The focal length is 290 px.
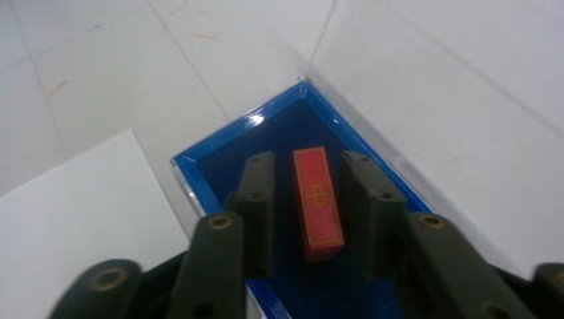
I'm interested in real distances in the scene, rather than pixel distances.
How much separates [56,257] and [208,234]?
127 millimetres

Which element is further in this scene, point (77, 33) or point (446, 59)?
point (77, 33)

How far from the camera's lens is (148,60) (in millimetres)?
196

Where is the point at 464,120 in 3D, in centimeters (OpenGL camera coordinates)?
(10.3, 2.2, -16.2)

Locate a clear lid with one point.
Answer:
(373,40)

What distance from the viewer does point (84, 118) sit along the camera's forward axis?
178 mm

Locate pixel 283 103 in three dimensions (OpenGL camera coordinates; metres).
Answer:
(0.001, 0.030, -0.155)

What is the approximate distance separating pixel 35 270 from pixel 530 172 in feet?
0.829

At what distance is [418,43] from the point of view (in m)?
0.188

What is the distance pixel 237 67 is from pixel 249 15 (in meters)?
0.049

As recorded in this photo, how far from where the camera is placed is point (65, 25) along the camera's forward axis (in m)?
0.215

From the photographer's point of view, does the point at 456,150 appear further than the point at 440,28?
No

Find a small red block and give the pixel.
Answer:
(318, 202)

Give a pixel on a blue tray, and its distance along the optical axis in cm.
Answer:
[220, 142], 14.7 cm

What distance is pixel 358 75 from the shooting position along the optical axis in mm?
180

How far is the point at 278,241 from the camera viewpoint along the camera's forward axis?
0.410 feet

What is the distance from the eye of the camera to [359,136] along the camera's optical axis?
5.55 inches

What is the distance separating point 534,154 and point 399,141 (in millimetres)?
69

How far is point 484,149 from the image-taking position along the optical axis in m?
0.154

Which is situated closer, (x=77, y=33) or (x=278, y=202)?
(x=278, y=202)
